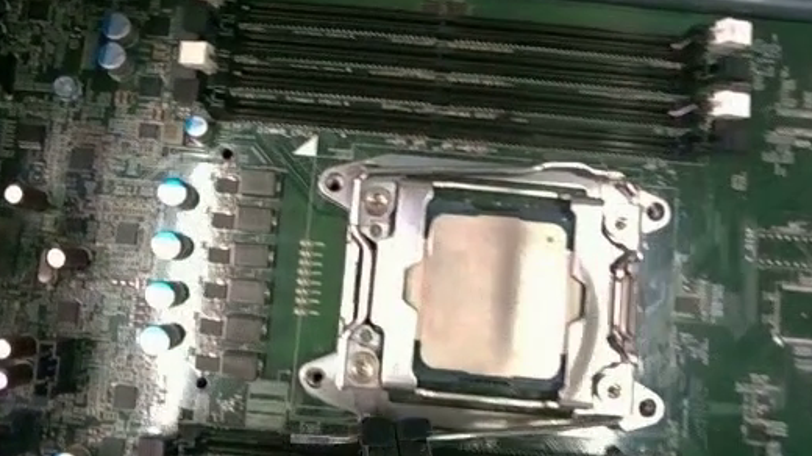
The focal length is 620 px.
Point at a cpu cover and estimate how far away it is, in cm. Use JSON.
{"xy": [381, 277], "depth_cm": 17.3}
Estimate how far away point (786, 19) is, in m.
0.188
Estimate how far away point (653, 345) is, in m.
0.177
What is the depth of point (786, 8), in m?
0.183
